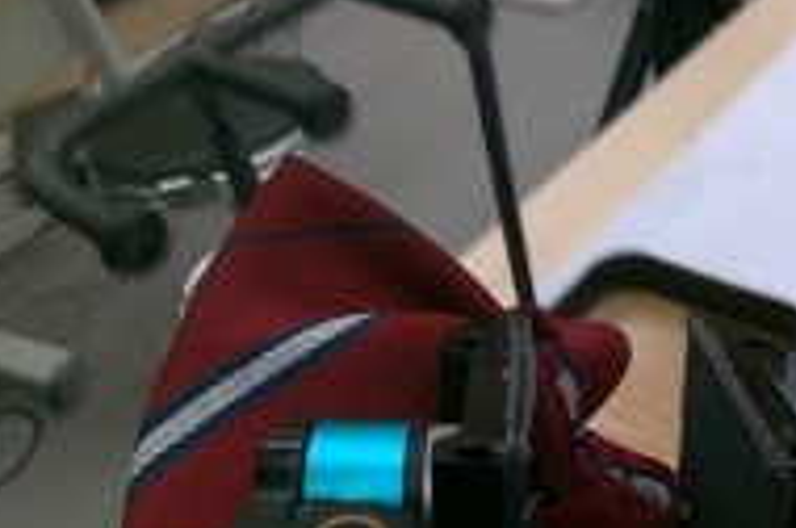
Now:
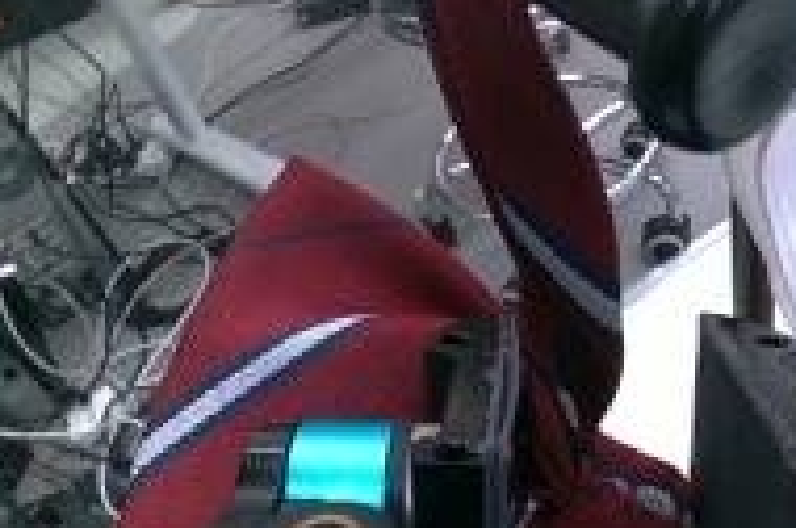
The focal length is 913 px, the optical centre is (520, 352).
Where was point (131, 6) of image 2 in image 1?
out of view
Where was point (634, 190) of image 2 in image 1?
hidden
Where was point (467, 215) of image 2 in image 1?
hidden
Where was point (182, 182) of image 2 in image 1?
out of view
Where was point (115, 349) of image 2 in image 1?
out of view
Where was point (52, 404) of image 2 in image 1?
out of view
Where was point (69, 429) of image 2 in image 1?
out of view
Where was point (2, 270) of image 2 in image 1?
out of view
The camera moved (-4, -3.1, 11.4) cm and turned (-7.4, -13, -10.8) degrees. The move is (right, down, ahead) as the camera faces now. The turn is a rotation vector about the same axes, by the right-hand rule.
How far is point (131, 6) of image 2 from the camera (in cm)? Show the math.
Same point in image 1: out of view, so can't triangulate
Estimated depth: about 143.5 cm
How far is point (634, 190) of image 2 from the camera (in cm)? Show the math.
Same point in image 1: hidden, so can't triangulate
Estimated depth: about 138.0 cm
